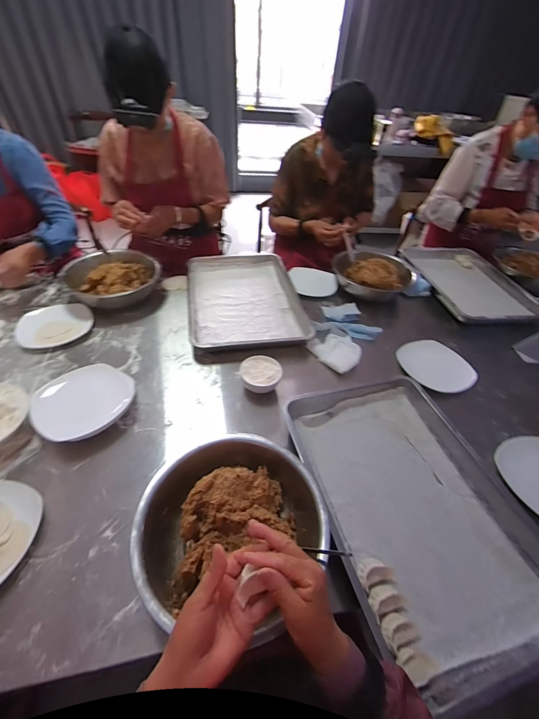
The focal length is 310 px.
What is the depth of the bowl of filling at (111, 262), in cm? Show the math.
Edge pixels: (60, 280), (161, 271)
Physical size ≈ 30.9 cm
Size in the image = √((161 − 60)² + (280 − 271)²) = 101 px
Distance = focal length × physical size / size in the image = 310 × 30.9 / 101 = 94.8 cm
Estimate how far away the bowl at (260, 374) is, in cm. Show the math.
Edge pixels: (239, 374), (283, 374)
Physical size ≈ 10.4 cm
Size in the image = 283 − 239 = 44 px
Distance = focal length × physical size / size in the image = 310 × 10.4 / 44 = 73.3 cm
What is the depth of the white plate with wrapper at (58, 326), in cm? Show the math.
Edge pixels: (14, 336), (94, 317)
Physical size ≈ 21.8 cm
Size in the image = √((94 − 14)² + (336 − 317)²) = 82 px
Distance = focal length × physical size / size in the image = 310 × 21.8 / 82 = 82.4 cm
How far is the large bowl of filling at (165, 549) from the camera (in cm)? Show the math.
Edge pixels: (250, 435), (252, 647)
Physical size ≈ 33.5 cm
Size in the image = √((252 − 250)² + (647 − 435)²) = 212 px
Distance = focal length × physical size / size in the image = 310 × 33.5 / 212 = 49.0 cm
